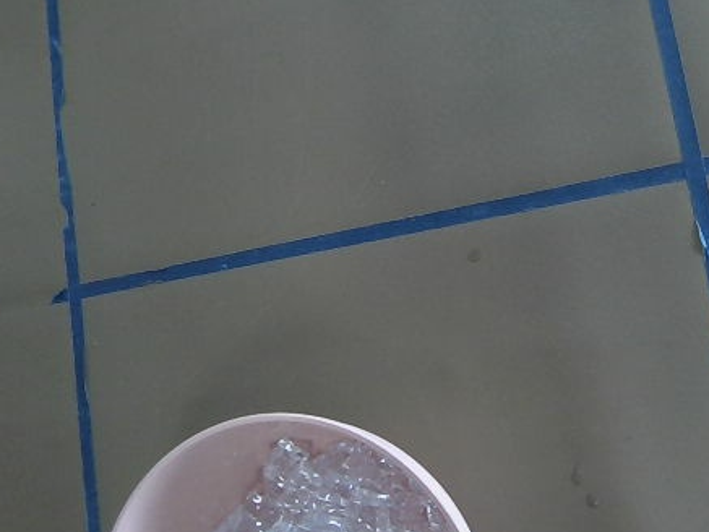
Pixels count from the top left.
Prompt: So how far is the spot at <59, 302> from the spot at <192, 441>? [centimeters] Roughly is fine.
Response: 21

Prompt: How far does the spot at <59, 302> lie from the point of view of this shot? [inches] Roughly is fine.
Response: 21

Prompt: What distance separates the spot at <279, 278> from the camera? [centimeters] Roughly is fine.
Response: 48

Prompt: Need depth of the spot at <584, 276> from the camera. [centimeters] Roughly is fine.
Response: 42

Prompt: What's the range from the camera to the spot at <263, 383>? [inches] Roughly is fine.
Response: 19

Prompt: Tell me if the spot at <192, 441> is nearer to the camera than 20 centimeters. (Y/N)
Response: N.

